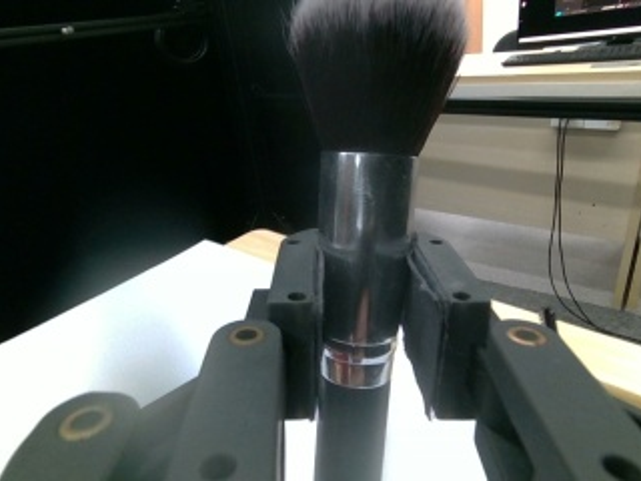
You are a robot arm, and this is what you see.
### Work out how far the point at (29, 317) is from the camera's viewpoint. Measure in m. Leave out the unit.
1.21

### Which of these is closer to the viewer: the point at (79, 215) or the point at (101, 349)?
point at (101, 349)

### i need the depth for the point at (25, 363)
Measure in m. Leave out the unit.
0.47

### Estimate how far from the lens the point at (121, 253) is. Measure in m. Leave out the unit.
1.38

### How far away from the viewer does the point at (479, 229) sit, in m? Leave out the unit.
1.58

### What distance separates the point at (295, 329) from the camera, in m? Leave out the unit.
0.08

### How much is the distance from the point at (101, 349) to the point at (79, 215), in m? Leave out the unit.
0.92

